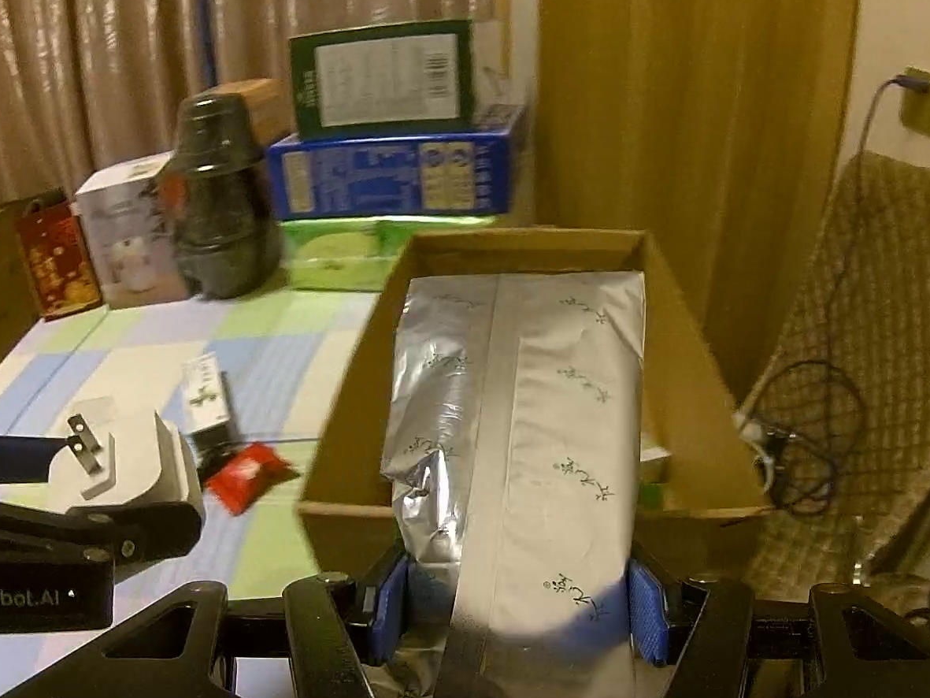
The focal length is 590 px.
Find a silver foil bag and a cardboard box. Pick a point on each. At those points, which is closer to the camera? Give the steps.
Silver foil bag: at (516, 388), depth ~ 13.9 cm
Cardboard box: at (122, 214), depth ~ 58.1 cm
Depths: 13.9 < 58.1
Answer: silver foil bag
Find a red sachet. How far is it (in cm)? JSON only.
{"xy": [257, 467], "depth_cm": 41.7}
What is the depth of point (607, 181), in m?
0.793
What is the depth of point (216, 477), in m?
0.416
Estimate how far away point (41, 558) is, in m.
0.110
